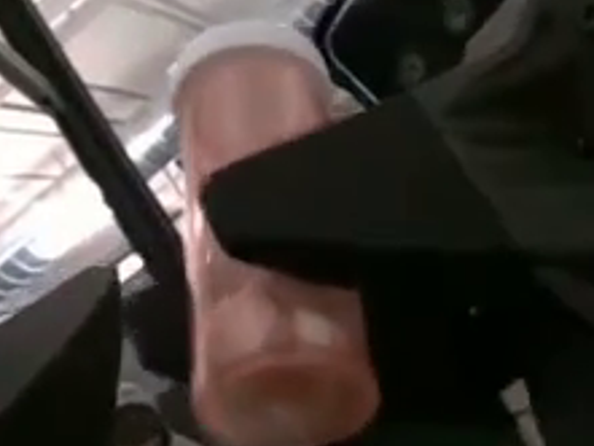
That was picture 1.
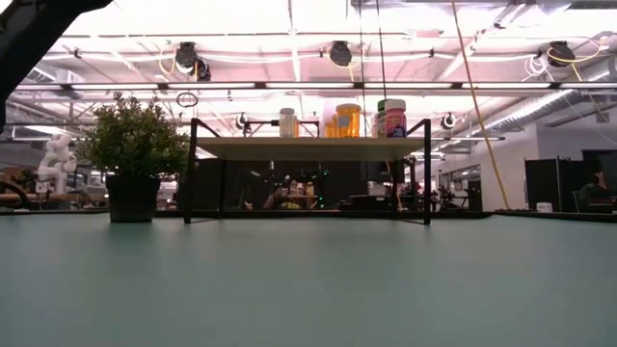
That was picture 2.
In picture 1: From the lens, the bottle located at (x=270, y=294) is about 11.1cm away.
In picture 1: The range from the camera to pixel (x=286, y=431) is 11.3cm.
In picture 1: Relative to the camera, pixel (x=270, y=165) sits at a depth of 11.5cm.
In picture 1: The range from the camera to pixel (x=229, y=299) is 11.1cm.
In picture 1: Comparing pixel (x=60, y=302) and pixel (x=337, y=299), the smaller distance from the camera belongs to pixel (x=60, y=302).
